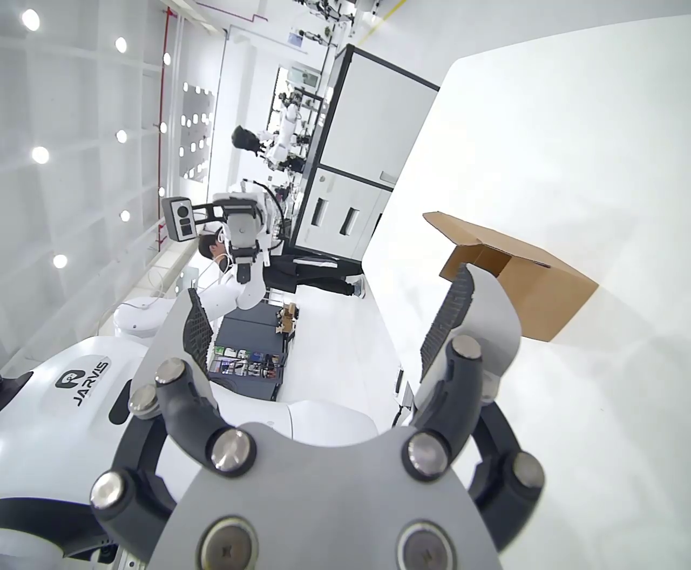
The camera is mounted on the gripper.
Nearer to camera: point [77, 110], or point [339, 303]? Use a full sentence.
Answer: Of the two, point [77, 110] and point [339, 303], the one nearest the camera is point [339, 303].
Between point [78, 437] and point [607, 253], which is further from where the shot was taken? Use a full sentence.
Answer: Between point [607, 253] and point [78, 437], the more distant from the lens is point [78, 437].
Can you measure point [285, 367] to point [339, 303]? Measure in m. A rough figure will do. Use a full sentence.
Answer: The straight-line distance between point [285, 367] and point [339, 303] is 2.8 m.
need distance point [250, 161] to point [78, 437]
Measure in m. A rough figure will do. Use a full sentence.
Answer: Point [250, 161] and point [78, 437] are 7.1 m apart.
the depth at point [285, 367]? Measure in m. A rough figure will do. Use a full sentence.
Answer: The image puts point [285, 367] at a depth of 5.2 m.
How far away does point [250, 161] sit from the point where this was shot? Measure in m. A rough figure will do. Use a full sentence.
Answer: The estimated depth of point [250, 161] from the camera is 6.4 m.
